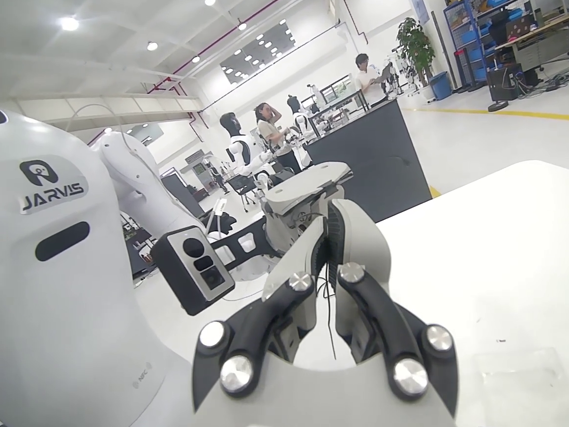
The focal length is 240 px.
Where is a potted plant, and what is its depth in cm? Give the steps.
Position in the image: (414, 46)
Opposite edges: (400, 24), (431, 75)
Span in pixels = √((431 − 400)² + (75 − 24)²) = 60 px
Physical span ≈ 133.7 cm
Depth = focal length × physical span ÷ span in pixels = 240 × 133.7 ÷ 60 = 534.8 cm
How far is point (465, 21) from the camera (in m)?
3.987
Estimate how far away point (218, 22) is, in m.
5.130
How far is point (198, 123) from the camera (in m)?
6.611
